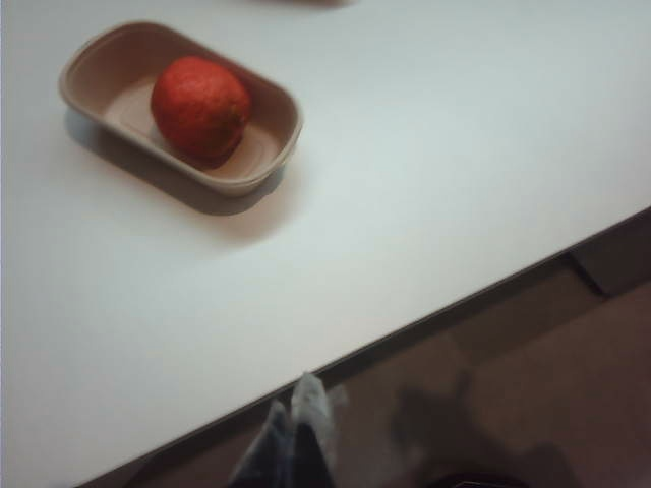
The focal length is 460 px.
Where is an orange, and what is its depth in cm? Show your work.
Location: (199, 101)
Opposite edges: (179, 148), (220, 65)
Span in pixels = sqrt((220 - 179)^2 + (148 - 65)^2) = 93 px
Physical span ≈ 7.2 cm
Distance = focal length * physical span / span in pixels = 460 * 7.2 / 93 = 35.6 cm
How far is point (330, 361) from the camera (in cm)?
34.1
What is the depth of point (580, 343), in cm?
116.0
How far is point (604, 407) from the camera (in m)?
1.099
